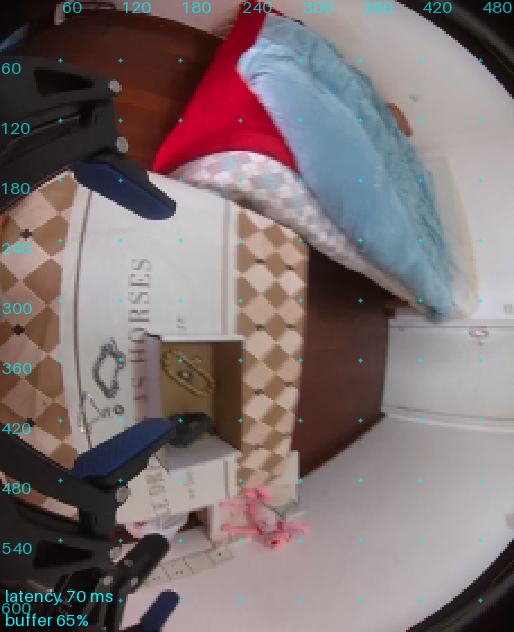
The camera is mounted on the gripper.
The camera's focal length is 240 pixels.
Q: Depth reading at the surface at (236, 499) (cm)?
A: About 72.4 cm from the camera.
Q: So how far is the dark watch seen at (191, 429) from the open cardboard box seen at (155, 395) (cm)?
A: Roughly 7.1 cm in a straight line.
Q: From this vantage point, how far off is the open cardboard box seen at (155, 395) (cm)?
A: I'd estimate 27.2 cm.
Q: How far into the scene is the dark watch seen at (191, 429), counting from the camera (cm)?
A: Looks like 29.8 cm.
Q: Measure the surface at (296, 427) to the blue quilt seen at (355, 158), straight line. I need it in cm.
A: Somewhere around 125.3 cm.
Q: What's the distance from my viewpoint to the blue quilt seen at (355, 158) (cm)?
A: Estimated at 39.5 cm.
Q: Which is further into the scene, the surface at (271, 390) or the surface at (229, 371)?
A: It's the surface at (271, 390).
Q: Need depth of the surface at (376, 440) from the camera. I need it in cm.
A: Roughly 151.6 cm from the viewpoint.
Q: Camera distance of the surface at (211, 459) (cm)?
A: Roughly 29.7 cm from the viewpoint.
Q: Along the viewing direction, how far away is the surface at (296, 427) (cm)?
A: Around 122.2 cm.
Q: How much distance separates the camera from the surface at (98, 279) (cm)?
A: About 26.9 cm.
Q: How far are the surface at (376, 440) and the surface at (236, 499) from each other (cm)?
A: Around 135.3 cm, point to point.
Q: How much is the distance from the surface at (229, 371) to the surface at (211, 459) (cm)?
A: It comes to 13.3 cm.
